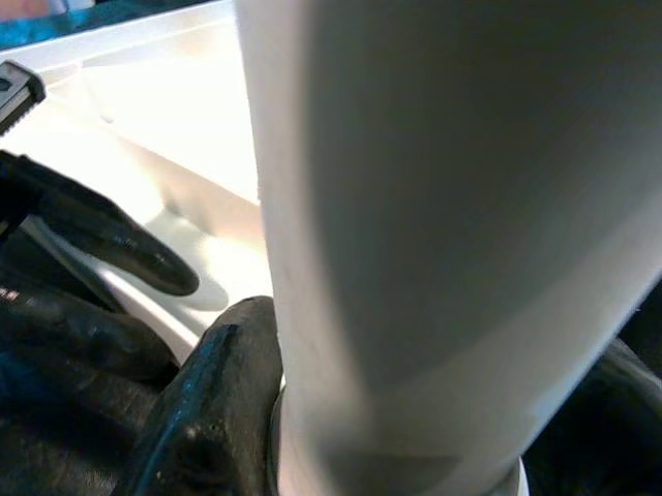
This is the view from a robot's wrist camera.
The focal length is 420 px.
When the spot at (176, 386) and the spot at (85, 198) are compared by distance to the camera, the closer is the spot at (176, 386).
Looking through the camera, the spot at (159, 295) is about 17.2cm away.
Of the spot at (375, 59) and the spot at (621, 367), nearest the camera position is the spot at (375, 59).
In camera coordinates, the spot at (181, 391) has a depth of 5.9cm.
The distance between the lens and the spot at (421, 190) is 4.7cm.
